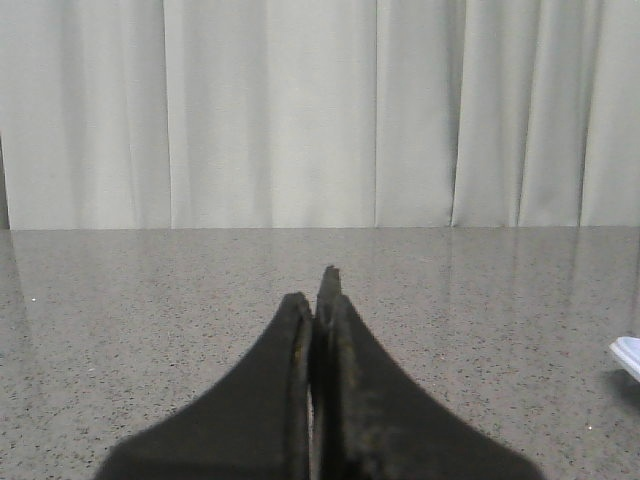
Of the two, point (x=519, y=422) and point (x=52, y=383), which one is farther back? point (x=52, y=383)
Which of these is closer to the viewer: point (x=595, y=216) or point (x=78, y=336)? point (x=78, y=336)
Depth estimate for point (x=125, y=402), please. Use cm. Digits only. 31.7
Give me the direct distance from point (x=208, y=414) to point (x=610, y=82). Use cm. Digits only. 81.2
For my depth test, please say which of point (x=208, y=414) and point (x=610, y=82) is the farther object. point (x=610, y=82)
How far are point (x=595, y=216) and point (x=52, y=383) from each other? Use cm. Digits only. 75.0
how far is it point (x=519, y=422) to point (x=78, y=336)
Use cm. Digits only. 34.2
